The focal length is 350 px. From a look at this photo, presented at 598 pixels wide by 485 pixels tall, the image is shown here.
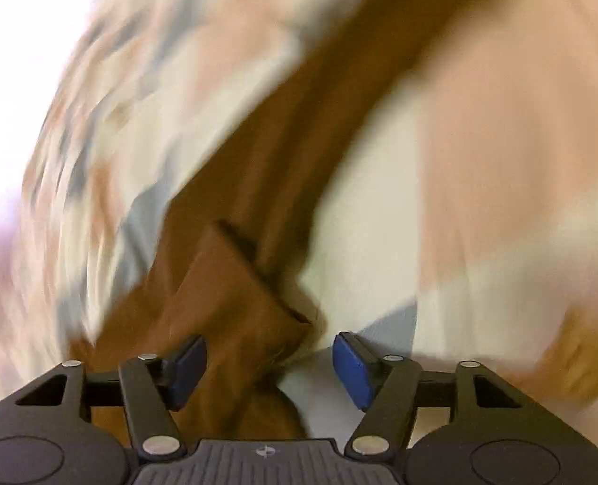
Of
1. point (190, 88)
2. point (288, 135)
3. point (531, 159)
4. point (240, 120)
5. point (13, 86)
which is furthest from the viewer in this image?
point (13, 86)

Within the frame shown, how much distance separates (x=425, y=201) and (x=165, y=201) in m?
0.218

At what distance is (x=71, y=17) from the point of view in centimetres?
103.9

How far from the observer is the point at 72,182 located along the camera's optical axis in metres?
0.455

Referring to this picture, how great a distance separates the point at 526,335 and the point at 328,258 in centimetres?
8.9

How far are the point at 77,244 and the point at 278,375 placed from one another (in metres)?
0.394

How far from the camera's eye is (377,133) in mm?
146

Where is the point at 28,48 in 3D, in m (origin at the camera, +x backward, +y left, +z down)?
(-0.974, 1.104, -0.852)

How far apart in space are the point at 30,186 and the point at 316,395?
3.312 feet

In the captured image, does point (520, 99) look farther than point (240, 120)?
No

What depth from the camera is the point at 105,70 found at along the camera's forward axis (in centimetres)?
47.1

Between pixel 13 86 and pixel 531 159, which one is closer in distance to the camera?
pixel 531 159

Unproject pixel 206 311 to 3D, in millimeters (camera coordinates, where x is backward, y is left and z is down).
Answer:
(-166, 46, 34)

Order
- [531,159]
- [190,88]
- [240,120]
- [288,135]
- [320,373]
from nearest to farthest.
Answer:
[531,159] < [320,373] < [288,135] < [240,120] < [190,88]

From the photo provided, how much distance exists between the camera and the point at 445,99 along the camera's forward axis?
0.129 meters

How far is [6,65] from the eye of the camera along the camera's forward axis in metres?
0.940

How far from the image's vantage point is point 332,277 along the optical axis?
0.151 meters

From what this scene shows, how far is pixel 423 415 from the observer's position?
106 mm

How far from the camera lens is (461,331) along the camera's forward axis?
112mm

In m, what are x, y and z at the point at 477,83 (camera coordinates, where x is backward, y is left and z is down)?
(-0.122, -0.075, -0.067)

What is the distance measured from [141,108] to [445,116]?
0.337 m

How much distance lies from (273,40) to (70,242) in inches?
15.34

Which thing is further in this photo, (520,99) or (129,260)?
(129,260)
